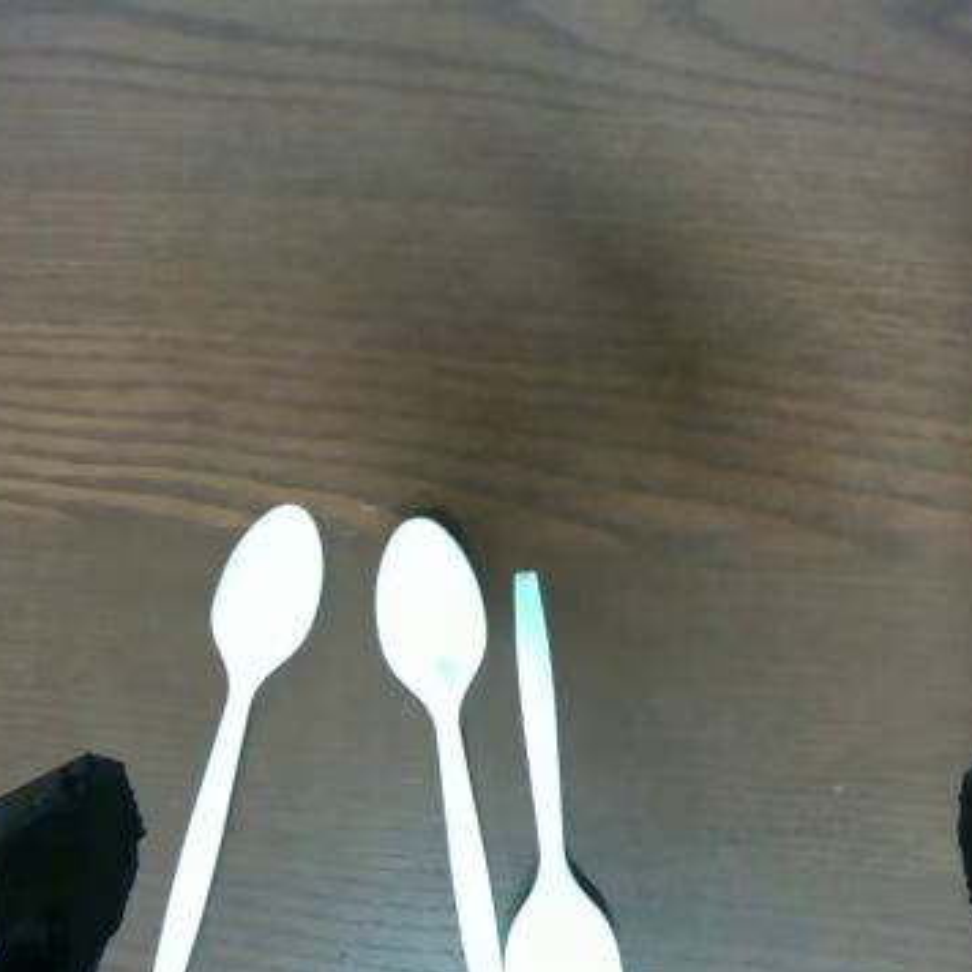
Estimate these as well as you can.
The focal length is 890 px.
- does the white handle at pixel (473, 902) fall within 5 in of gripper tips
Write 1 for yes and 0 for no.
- 0
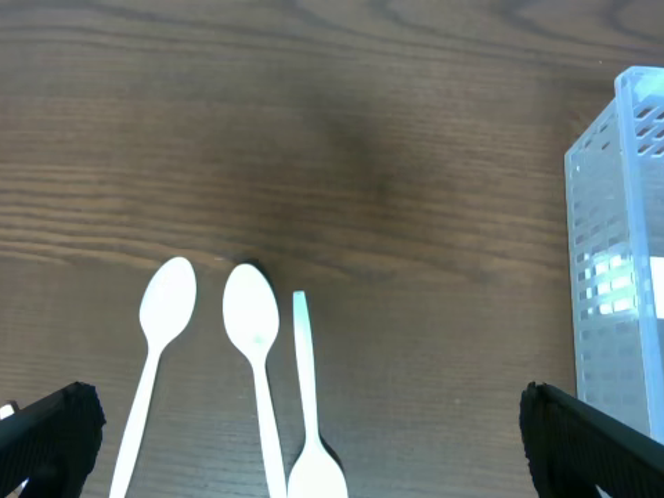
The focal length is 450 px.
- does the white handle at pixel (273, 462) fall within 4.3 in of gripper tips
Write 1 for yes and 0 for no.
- 0
